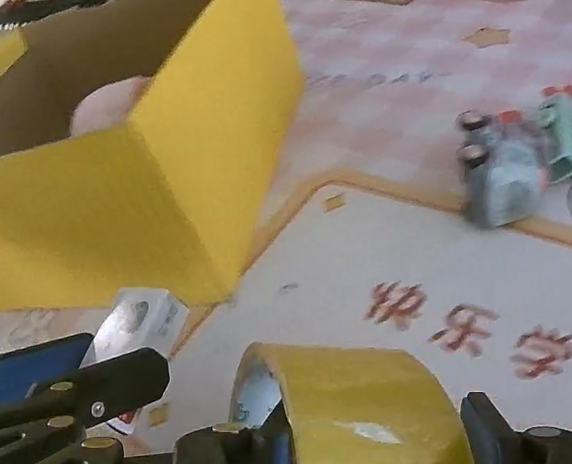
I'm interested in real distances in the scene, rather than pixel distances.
point column 194, row 2 to point column 400, row 100 dist	17 cm.
point column 194, row 2 depth	41 cm.
point column 57, row 58–point column 114, row 230 distance	26 cm.
point column 400, row 100 depth (from camera)	40 cm.
est. distance point column 14, row 310 to point column 526, row 317	32 cm.
range to point column 526, row 317	25 cm.
